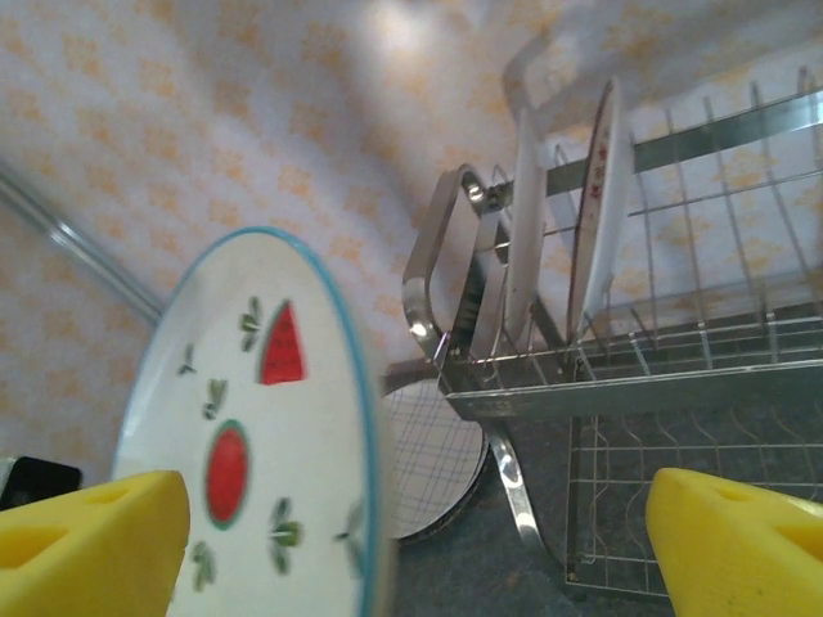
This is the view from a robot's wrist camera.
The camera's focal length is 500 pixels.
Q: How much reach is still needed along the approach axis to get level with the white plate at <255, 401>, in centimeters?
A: Approximately 8.6 centimeters.
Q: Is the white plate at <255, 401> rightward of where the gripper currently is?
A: No
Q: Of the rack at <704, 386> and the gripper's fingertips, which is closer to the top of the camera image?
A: The rack at <704, 386> is nearer the top of the camera image than the gripper's fingertips.
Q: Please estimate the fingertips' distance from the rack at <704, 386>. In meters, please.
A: It measures 0.222 meters.
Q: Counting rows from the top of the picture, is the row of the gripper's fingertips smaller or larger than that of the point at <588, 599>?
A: The row number is smaller for the gripper's fingertips.
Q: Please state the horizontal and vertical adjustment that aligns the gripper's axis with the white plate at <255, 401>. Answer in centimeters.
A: The gripper should go 6.2 centimeters to the left and 4.4 centimeters down.
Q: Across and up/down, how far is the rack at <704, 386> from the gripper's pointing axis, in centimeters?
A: Aligning the claw with the rack at <704, 386> in the end effector's frame takes 14.8 centimeters to the right and 7.8 centimeters down.
